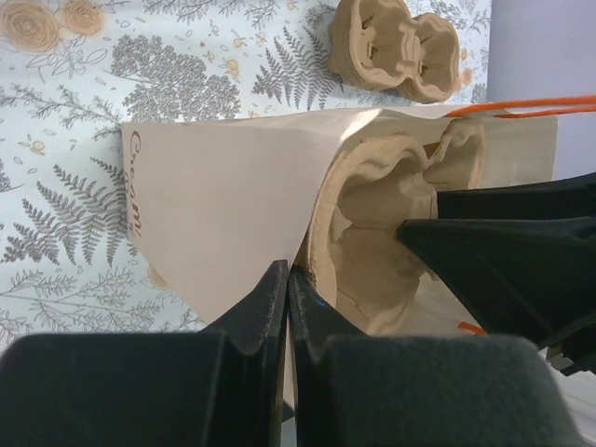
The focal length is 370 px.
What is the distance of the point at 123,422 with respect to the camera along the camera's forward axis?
0.028m

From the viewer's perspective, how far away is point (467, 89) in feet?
2.169

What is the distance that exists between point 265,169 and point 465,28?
66.4 centimetres

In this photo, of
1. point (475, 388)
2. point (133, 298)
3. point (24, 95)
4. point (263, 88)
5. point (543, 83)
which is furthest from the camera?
point (543, 83)

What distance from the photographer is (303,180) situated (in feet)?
0.424

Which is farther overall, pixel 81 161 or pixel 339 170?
pixel 81 161

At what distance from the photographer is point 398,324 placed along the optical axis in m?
0.207

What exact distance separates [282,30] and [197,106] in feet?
0.467

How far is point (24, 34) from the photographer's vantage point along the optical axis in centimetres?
28.6

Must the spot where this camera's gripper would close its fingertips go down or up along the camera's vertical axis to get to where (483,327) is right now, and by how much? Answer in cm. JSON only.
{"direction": "down", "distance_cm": 3.0}

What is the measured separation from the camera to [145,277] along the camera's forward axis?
1.203 feet

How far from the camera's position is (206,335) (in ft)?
0.110

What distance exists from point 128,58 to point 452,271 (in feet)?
1.068

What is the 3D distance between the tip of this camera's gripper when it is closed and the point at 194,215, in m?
0.075

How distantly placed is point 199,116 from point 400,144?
27.3 cm

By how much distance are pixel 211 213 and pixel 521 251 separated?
0.142 m

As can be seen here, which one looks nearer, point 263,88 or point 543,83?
point 263,88

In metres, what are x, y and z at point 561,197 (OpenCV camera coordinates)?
(0.133, -0.014, 0.178)

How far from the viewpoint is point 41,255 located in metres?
0.312

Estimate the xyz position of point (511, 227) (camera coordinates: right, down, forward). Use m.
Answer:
(0.096, 0.000, 0.157)

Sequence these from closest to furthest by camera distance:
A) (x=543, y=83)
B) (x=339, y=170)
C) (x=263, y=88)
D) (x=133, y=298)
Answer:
(x=339, y=170) → (x=133, y=298) → (x=263, y=88) → (x=543, y=83)

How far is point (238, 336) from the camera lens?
0.075m

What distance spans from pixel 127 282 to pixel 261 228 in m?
0.258

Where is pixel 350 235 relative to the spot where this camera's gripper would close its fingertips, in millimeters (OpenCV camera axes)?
(37, -13, 66)

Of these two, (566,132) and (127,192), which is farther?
(566,132)

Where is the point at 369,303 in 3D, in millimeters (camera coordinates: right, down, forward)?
(43, 42, 202)

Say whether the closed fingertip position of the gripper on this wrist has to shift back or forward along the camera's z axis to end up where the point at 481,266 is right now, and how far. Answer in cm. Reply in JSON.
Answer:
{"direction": "forward", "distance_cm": 2.0}
